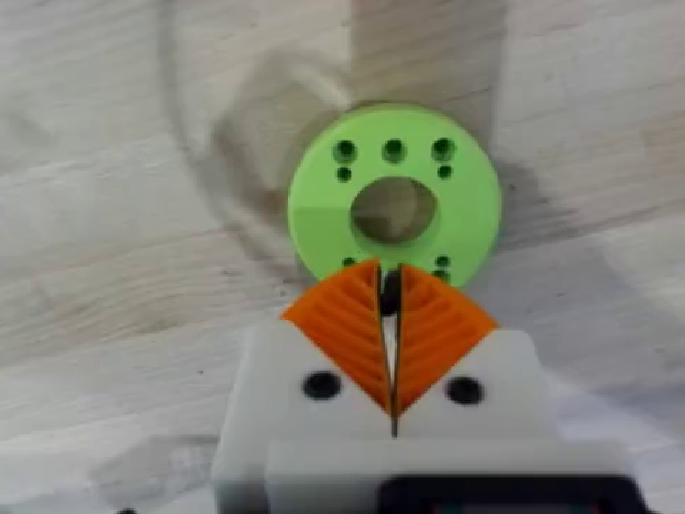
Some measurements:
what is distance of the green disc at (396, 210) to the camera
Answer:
9.2 inches.
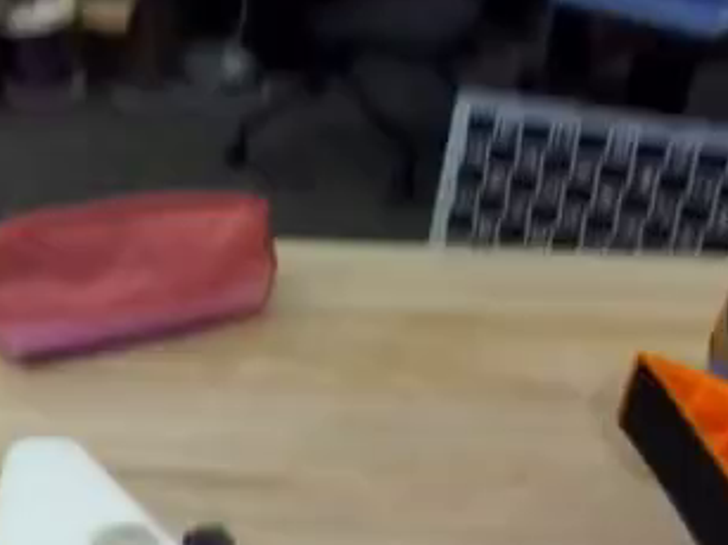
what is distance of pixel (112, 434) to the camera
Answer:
22.0 inches.
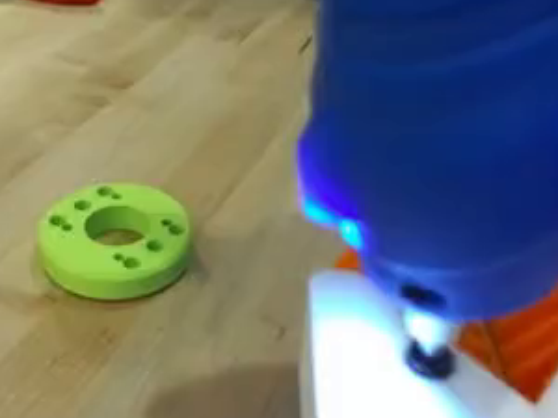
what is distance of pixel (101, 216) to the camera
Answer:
16.1 inches.
